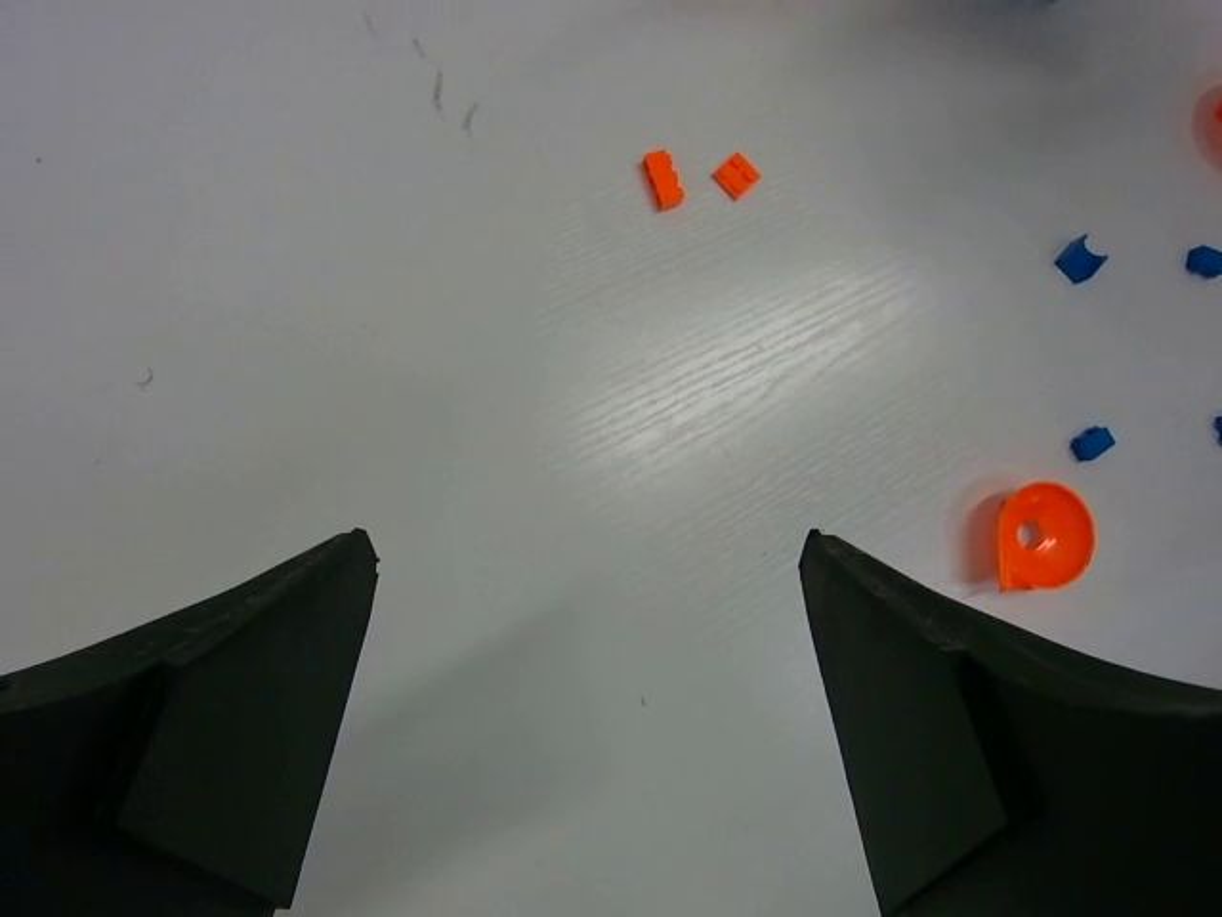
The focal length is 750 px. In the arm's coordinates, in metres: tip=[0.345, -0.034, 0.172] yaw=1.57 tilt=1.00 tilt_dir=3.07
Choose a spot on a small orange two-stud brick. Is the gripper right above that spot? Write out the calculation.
Small orange two-stud brick: at (736, 176)
Going straight down, the gripper lands at: (559, 552)
Error right in the image ≈ 0.079 m
Error up in the image ≈ 0.166 m
Image right, in the arm's axes = (cos(yaw), sin(yaw)) = (cos(1.57), sin(1.57)) = (0.001, 1.000)
Image up, in the arm's axes = (-sin(yaw), cos(yaw)) = (-1.000, 0.001)
Move = error right * image right + error up * image up = 0.079 * (0.001, 1.000) + 0.166 * (-1.000, 0.001) = (-0.166, 0.079) m
Target = tip + move = (0.345, -0.034) + (-0.166, 0.079) = (0.179, 0.045) m
Distance to move = sqrt((-0.166)^2 + 0.079^2) = 0.184 m
Lined up (within 0.02 m)? 0.184 >= 0.02, so no
